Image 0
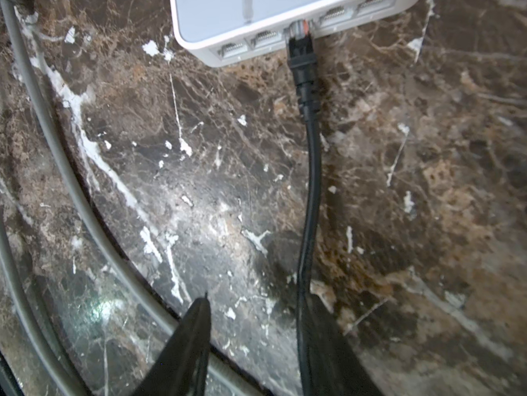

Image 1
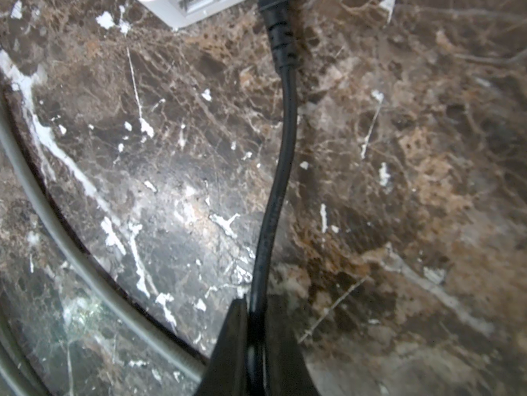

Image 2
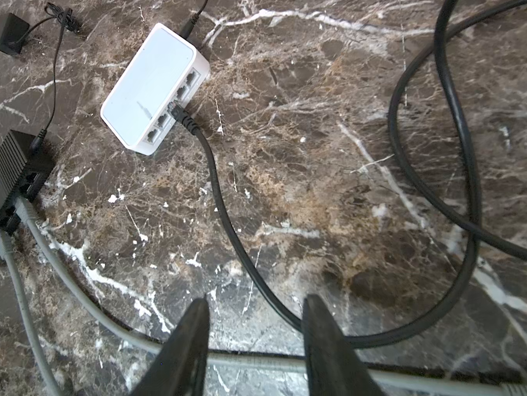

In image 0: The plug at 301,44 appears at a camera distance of 10.4 centimetres.
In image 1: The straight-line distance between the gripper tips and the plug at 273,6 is 10.2 centimetres.
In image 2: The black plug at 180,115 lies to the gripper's left.
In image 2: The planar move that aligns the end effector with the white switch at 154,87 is 9.0 centimetres left and 3.6 centimetres up.
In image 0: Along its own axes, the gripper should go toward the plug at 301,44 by 1.9 centimetres right and 7.9 centimetres up.
